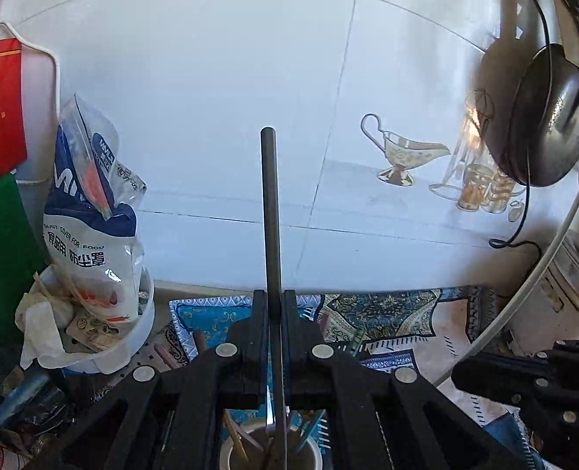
**Question:** How far back from the lens is the spot at pixel column 252, row 150? Tell me briefly.
**Answer:** Around 284 mm.

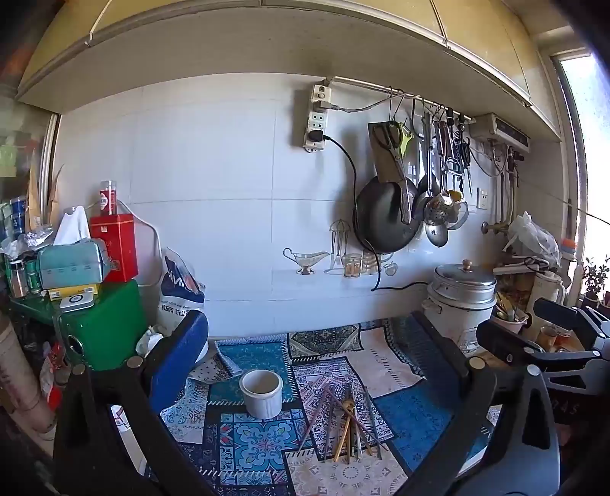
**Question:** How far back from the lens is the spot at pixel column 417, row 202? Tell me briefly.
**Answer:** Around 616 mm.

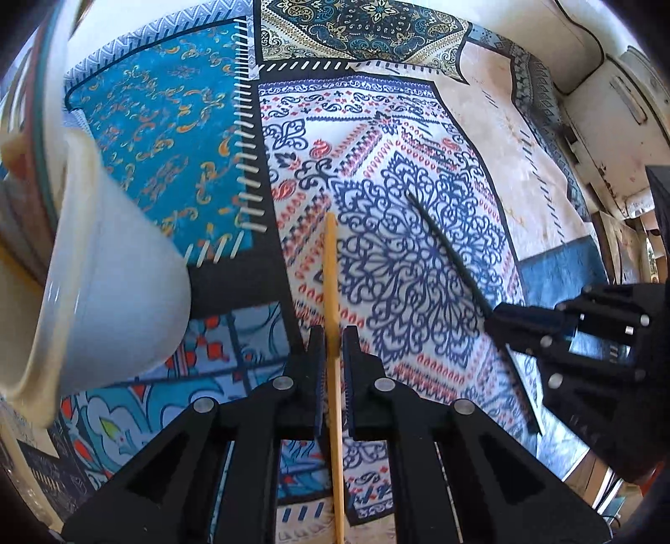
**Question:** How far back from the lens is the spot at pixel column 426, row 139? Tell me briefly.
**Answer:** Around 175 mm.

